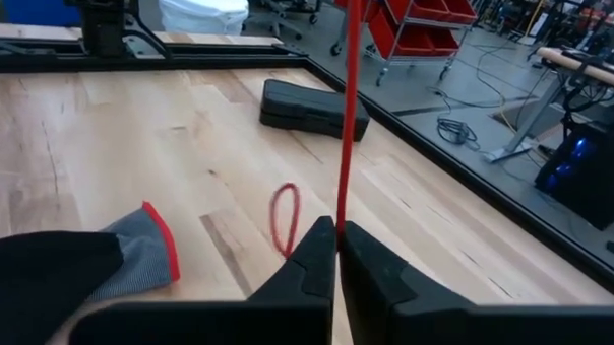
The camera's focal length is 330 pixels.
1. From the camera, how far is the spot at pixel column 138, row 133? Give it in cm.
39.0 cm
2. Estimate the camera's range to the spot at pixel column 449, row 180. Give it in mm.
476 mm
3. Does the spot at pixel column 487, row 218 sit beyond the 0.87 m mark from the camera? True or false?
false
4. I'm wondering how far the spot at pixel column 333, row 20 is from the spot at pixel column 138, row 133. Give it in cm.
438.8 cm
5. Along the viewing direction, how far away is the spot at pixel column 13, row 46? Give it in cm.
42.6 cm
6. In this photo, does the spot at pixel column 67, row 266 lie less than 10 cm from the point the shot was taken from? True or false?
false
